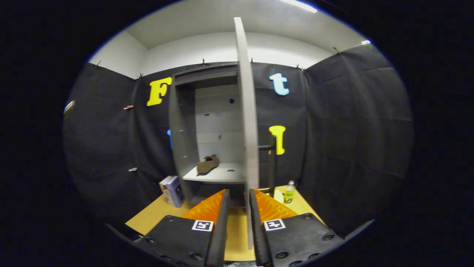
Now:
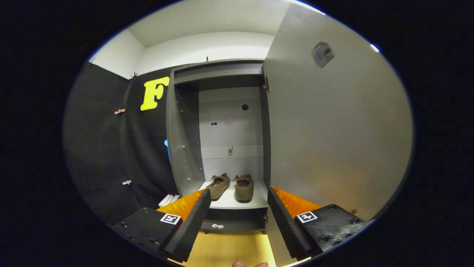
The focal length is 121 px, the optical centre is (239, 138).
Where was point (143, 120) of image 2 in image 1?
[150, 114]
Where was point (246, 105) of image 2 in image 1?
[232, 99]
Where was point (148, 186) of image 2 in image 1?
[151, 171]
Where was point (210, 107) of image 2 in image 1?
[204, 101]
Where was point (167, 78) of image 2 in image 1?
[169, 79]
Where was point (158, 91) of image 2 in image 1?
[162, 89]
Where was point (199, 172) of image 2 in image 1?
[194, 155]
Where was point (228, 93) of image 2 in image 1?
[218, 90]
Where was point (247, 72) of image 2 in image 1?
[227, 75]
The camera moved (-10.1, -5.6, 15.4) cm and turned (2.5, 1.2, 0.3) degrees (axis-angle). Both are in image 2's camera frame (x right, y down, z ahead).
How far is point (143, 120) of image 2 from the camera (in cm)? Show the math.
In image 1: (150, 114)
Lens distortion: too large to triangulate
Depth by eye ~ 74.6 cm
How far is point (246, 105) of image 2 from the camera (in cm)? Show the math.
In image 1: (232, 99)
Lens distortion: too large to triangulate
Depth by eye ~ 63.9 cm
